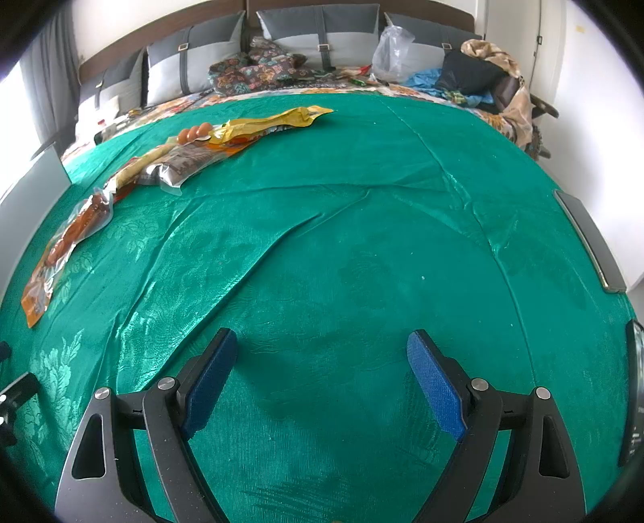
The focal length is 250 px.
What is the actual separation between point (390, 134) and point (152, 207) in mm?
277

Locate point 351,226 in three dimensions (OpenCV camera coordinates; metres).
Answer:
(0.022, -0.026, 0.164)

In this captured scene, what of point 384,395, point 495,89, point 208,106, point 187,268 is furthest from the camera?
point 495,89

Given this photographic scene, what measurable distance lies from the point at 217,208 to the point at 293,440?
167 mm

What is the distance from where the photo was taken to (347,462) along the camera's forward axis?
80mm

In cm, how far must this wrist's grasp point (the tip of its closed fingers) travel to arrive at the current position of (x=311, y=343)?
1.5

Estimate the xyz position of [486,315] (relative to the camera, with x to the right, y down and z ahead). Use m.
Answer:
(0.099, 0.029, 0.120)

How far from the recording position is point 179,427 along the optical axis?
2.01 inches

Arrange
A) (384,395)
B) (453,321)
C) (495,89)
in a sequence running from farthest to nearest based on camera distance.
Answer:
(495,89) > (453,321) > (384,395)

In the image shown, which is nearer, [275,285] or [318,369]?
[318,369]

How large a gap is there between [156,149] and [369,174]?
0.247 m

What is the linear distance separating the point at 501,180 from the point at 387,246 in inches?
7.72

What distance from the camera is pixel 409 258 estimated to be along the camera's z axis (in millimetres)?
147

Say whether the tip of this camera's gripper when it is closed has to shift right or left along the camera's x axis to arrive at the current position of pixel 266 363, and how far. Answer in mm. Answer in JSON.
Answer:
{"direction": "left", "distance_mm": 26}

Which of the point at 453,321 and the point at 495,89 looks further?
the point at 495,89

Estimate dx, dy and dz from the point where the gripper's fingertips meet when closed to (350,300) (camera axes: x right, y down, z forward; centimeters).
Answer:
(1.6, -1.8, 0.0)

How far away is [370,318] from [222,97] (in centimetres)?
94.0

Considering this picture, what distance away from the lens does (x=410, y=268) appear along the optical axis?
14.1 cm

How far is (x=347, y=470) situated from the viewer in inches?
3.06

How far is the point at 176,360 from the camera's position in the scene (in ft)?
0.352

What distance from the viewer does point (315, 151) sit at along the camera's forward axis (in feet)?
0.766

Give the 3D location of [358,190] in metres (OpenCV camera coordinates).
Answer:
(0.032, -0.060, 0.189)

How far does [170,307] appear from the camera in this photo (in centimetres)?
12.6

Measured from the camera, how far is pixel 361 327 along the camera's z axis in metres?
0.120

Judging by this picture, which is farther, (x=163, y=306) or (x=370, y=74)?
(x=370, y=74)

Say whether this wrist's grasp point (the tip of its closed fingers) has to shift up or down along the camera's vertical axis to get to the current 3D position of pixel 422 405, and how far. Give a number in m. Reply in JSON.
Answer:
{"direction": "down", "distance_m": 0.028}

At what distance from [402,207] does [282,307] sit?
0.116 metres
